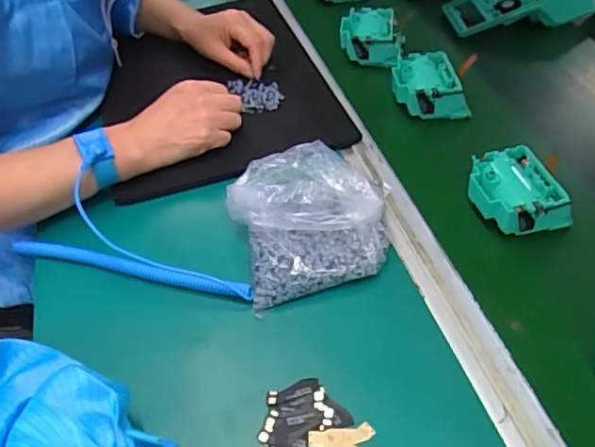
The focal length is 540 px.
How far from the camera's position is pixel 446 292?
435 millimetres

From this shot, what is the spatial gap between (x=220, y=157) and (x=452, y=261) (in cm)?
24.6

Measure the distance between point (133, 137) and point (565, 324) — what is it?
0.410 metres

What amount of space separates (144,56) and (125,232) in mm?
284

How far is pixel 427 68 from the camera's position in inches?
24.24

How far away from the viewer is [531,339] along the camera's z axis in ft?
1.367

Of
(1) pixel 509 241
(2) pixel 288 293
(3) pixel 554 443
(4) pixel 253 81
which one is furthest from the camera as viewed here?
(4) pixel 253 81

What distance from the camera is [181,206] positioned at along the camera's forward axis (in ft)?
1.745

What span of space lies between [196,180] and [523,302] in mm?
321

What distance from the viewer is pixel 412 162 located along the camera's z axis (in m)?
0.635

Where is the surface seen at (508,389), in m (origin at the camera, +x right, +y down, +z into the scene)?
(0.149, 0.117, 0.377)

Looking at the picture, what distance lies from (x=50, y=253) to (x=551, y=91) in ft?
1.925

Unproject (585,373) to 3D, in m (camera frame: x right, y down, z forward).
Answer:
(0.215, 0.112, 0.399)

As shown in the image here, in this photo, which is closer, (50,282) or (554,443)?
(554,443)

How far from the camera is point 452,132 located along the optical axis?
609mm

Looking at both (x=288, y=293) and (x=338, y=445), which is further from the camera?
(x=288, y=293)

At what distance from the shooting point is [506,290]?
0.448m

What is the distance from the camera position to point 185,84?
0.539 metres

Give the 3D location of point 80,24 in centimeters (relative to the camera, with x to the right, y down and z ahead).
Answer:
(-21.2, -19.3, 52.9)

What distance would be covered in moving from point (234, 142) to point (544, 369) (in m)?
0.350

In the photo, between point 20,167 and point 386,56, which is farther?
point 386,56

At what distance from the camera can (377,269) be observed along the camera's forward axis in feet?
1.449

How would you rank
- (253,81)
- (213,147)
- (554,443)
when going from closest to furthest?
(554,443), (213,147), (253,81)
